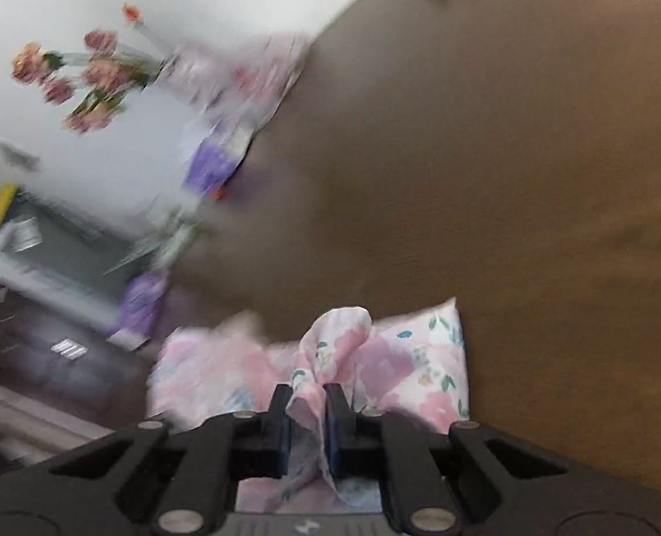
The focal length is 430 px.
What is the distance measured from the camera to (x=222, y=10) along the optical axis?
2.399 feet

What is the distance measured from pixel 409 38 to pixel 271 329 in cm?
25.6

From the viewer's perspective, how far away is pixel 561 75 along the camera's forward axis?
0.161 m

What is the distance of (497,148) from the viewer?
0.175m

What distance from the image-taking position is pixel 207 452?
0.074 metres

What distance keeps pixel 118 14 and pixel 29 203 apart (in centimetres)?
233.2

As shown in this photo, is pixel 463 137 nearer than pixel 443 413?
No

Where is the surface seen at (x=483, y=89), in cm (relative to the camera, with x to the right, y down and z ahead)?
(8.1, -9.5, 20.4)

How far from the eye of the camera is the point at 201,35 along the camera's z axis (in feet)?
2.625

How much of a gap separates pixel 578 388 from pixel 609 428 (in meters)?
0.016

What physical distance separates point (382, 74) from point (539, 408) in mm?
288

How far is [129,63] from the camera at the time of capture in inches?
32.17

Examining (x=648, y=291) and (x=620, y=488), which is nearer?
(x=620, y=488)

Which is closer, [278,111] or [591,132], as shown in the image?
[591,132]

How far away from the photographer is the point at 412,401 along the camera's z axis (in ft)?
0.357

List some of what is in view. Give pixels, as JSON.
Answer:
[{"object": "fabric", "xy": [339, 357]}]

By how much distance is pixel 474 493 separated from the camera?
6.7cm

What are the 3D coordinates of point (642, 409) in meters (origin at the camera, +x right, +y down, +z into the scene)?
(0.080, 0.034, 0.083)
